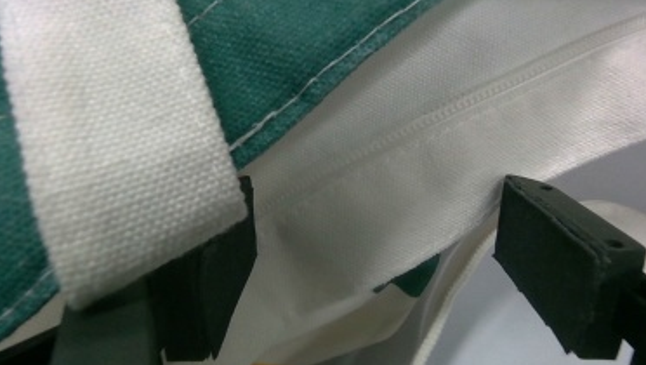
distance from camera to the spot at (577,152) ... 9.2 cm.
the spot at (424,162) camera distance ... 8.9 cm.
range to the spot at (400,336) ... 12.8 cm.
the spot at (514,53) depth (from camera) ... 9.1 cm.
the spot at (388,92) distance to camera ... 9.1 cm.
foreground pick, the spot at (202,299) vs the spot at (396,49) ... The spot at (202,299).
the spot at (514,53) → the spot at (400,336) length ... 9.5 cm.
